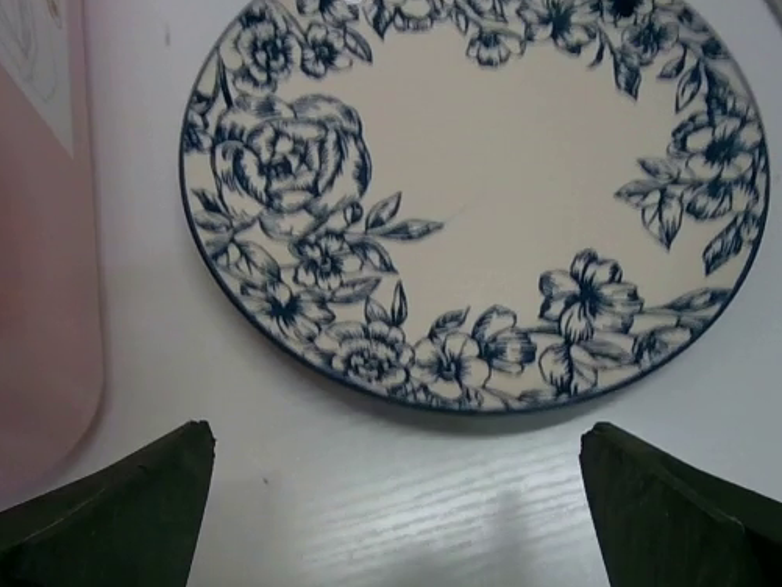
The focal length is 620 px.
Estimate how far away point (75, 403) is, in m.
0.192
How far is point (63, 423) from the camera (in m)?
0.188
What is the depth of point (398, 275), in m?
0.225
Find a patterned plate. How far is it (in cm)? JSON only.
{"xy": [475, 188], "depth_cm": 24.1}
